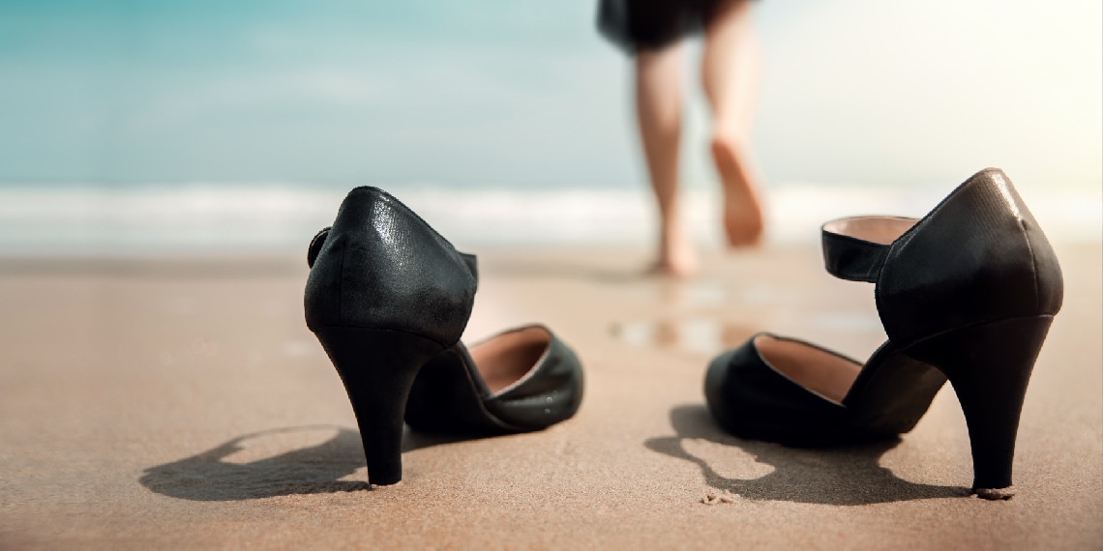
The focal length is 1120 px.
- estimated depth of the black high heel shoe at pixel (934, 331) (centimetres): 56
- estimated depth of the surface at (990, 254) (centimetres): 54
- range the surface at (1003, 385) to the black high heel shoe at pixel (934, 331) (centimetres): 4
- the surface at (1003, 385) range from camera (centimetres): 55
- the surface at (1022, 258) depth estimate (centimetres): 54
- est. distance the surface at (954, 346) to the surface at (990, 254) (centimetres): 5
